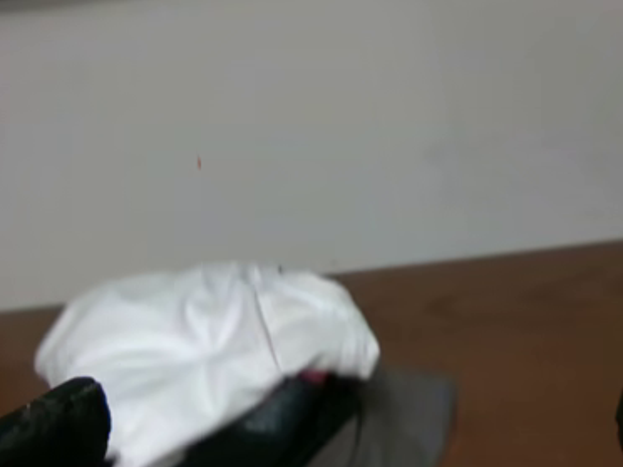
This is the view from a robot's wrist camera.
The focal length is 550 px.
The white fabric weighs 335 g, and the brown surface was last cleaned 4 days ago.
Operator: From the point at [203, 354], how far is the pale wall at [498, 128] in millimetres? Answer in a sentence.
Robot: The segment joining the point at [203, 354] and the pale wall at [498, 128] has a length of 433 mm.
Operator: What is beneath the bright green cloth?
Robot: The cloth is white, not green; something black is beneath it.
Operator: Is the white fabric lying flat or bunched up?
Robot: The white fabric is bunched up in a puffy heap.
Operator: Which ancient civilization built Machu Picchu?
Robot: The Inca
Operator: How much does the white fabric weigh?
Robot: The white fabric weighs 335 g.
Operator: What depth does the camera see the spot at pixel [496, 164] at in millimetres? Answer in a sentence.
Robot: Along the camera's viewing axis, the spot at pixel [496, 164] is 631 mm out.
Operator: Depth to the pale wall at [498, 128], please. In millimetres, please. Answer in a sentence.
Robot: The pale wall at [498, 128] appears at a camera distance of 612 mm.
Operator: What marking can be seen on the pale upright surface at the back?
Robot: There is a small reddish mark on it.
